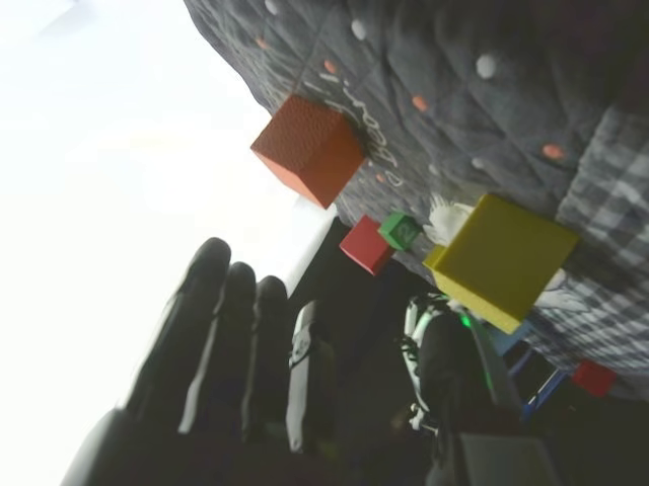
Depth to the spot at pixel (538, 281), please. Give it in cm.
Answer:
15.6 centimetres
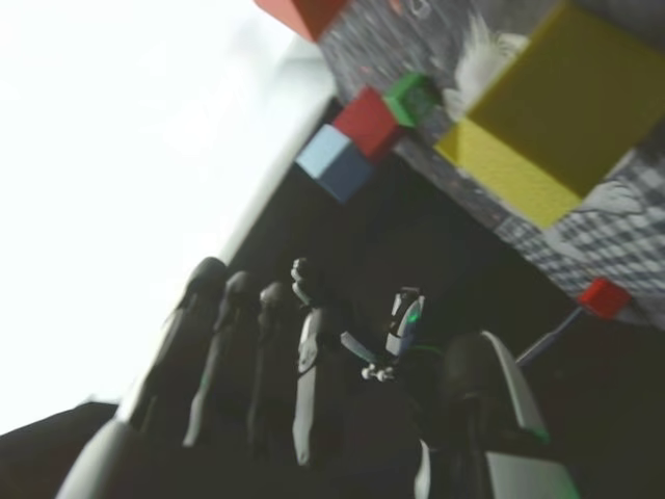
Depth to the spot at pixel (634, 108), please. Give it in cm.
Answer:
10.0 centimetres
